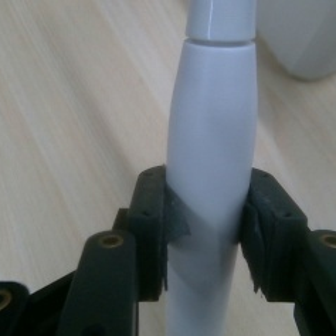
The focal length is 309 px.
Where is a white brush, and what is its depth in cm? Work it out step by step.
Pixel: (213, 142)
Edge pixels: (166, 166), (249, 172)
Span in the image = sqrt((249 - 166)^2 + (172 - 166)^2) = 83 px
Physical span ≈ 2.3 cm
Depth = focal length * physical span / span in the image = 309 * 2.3 / 83 = 8.6 cm
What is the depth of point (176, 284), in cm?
10.0
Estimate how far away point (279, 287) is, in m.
0.076
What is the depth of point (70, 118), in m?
0.200
